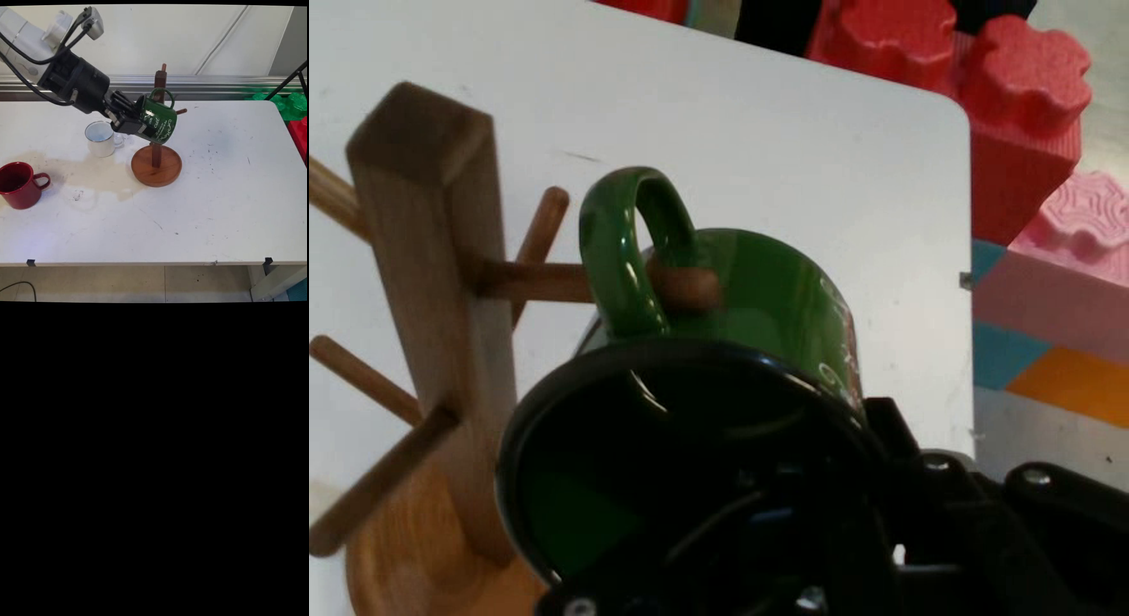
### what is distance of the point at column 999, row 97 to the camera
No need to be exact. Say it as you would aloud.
Seventy-nine centimetres.

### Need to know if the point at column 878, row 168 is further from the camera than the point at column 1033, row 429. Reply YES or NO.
NO.

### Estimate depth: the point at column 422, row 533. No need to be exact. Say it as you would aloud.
Forty-one centimetres.

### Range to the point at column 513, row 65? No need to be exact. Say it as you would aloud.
Sixty-two centimetres.

